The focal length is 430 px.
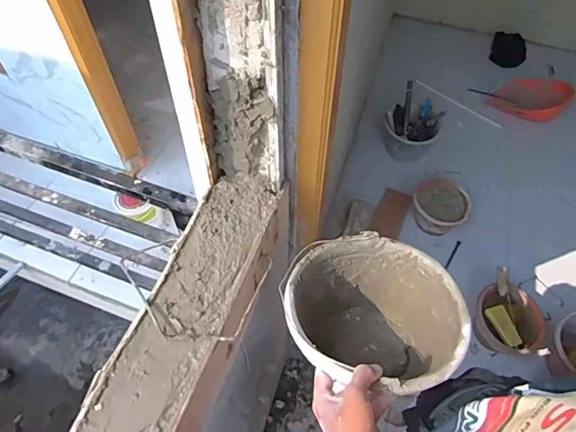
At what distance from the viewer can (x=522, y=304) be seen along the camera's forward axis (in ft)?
4.750

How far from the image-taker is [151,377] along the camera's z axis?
0.534 meters

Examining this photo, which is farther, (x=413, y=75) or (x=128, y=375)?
(x=413, y=75)

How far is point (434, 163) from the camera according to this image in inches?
78.11

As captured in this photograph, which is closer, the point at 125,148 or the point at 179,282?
the point at 179,282

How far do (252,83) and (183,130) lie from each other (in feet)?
0.860

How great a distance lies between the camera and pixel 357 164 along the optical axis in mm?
2085

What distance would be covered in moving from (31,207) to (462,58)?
2.338 m

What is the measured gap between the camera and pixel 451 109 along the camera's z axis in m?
2.210

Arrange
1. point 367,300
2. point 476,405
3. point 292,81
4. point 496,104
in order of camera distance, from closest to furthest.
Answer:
point 476,405 → point 292,81 → point 367,300 → point 496,104

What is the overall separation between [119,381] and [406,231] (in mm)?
1516

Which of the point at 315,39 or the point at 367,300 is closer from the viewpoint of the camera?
the point at 315,39

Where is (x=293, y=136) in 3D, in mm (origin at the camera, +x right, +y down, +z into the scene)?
(10, -126, 660)

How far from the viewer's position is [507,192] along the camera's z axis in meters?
1.882

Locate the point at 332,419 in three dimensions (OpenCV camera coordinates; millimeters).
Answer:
(50, 219, 474)

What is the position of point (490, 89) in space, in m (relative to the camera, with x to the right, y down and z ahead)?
(1.193, -0.743, 2.375)

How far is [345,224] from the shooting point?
1.821 meters

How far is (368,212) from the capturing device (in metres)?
1.874

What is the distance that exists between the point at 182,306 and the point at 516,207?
1.731 m

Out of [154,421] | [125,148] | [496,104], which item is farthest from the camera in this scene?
[496,104]

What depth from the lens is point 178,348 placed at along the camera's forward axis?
0.554m

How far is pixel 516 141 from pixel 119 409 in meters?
2.114

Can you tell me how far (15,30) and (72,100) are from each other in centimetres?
34.0
